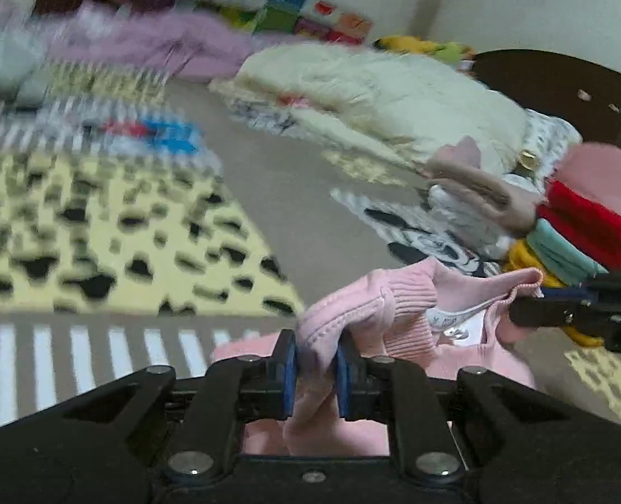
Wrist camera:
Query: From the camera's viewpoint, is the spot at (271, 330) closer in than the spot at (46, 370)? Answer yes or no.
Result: no
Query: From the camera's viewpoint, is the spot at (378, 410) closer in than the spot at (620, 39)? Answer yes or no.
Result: yes
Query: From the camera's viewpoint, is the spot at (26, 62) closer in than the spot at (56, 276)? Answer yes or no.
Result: no
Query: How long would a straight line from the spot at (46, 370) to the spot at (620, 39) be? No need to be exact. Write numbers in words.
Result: sixty-eight inches
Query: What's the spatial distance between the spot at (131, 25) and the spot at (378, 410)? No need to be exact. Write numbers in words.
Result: fifty-two inches
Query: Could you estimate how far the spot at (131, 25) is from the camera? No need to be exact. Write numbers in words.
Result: forty-one inches
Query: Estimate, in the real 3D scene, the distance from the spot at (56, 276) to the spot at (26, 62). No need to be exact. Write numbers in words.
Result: twenty-two inches
